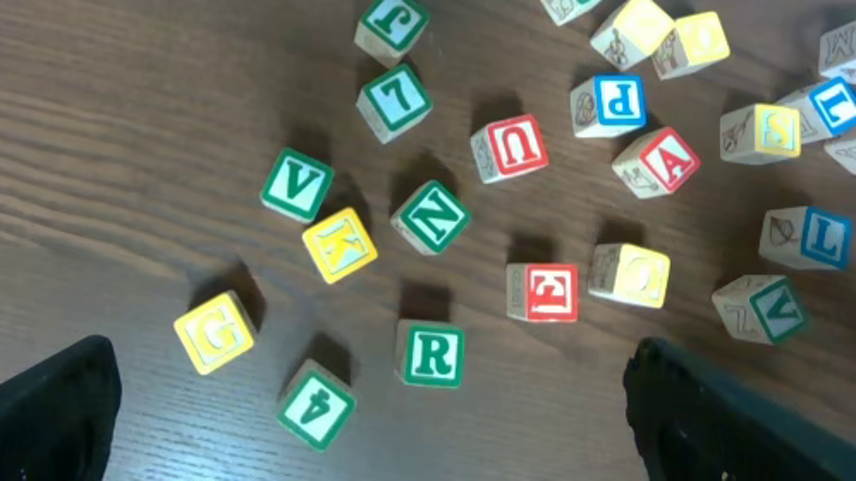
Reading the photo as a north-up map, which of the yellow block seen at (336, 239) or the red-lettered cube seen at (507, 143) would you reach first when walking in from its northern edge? The red-lettered cube
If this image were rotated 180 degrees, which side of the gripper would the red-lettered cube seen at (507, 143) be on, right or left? Left
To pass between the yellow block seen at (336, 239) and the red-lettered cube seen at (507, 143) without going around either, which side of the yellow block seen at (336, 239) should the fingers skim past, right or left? Right
